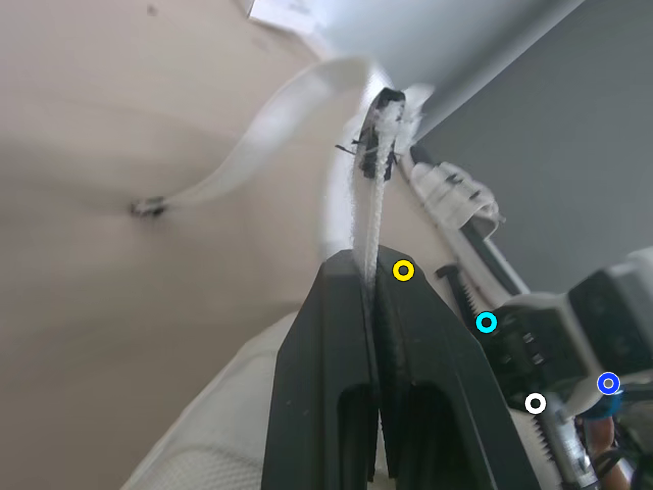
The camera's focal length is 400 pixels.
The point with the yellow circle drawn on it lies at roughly 7.6 centimetres from the camera.
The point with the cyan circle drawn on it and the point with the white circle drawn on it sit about 4.7 centimetres from each other.
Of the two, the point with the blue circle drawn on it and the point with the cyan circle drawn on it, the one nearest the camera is the point with the blue circle drawn on it.
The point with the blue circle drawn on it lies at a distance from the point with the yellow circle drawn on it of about 16.6 centimetres.
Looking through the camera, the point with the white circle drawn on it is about 18.9 centimetres away.
